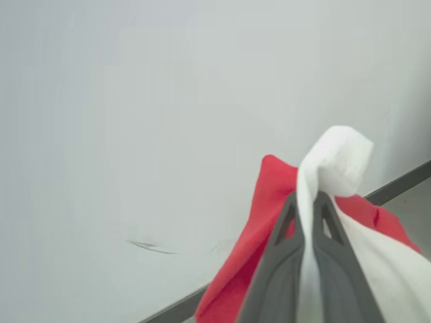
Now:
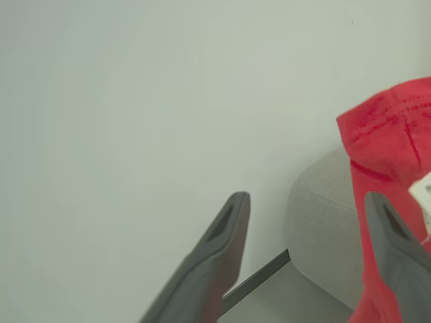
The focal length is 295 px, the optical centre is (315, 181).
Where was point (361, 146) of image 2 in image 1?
moved
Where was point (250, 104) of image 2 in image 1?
out of view
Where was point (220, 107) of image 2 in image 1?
out of view
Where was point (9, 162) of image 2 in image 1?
out of view
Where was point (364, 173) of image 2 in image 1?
moved
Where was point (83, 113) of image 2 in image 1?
out of view
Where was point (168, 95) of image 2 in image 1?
out of view
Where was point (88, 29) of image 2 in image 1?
out of view
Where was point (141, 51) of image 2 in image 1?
out of view
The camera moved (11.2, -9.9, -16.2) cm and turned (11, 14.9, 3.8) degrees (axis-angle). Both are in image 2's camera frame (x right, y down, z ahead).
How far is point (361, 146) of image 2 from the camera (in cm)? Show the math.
Match in image 1: it moved, so can't triangulate
Depth by eye ≈ 15.4 cm
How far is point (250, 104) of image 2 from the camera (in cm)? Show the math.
Match in image 1: out of view, so can't triangulate
Depth by eye ≈ 64.0 cm
